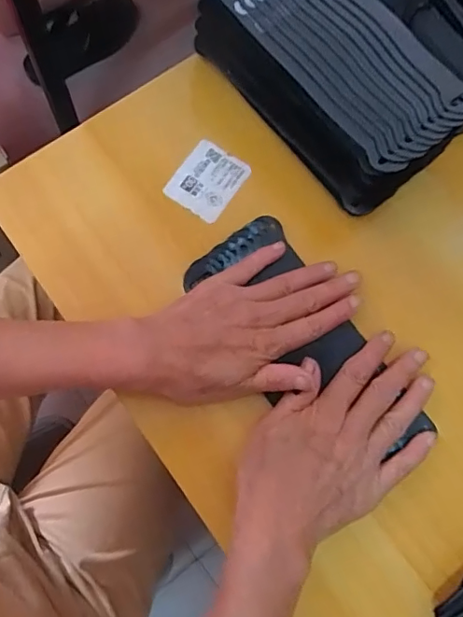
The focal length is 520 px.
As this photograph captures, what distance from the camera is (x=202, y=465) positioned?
361 mm

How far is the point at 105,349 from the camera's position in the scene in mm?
323

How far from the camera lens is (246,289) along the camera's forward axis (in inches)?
14.77

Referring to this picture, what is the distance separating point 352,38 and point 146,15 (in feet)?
3.017

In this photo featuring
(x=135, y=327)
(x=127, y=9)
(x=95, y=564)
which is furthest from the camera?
(x=127, y=9)

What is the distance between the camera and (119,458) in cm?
48.0

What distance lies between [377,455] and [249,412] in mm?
89

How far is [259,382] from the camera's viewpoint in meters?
0.354

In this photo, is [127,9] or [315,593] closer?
[315,593]

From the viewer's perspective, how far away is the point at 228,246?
393mm

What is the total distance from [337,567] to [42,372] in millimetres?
232

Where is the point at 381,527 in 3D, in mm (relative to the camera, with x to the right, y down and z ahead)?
(102, 151, 374)

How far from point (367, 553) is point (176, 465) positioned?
140 mm

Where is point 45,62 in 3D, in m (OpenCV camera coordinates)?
(-0.375, -0.496, 1.005)

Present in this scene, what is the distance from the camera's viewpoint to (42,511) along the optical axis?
467 mm

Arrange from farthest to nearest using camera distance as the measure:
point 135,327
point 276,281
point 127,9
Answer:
point 127,9
point 276,281
point 135,327

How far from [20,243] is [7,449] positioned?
23.5 cm

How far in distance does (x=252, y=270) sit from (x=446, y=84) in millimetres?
177

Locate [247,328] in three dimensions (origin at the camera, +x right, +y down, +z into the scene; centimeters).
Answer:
(1.1, 1.3, 36.0)

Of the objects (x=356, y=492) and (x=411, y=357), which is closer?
(x=356, y=492)

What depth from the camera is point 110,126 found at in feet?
1.379

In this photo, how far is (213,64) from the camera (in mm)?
425

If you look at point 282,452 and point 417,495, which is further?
point 417,495
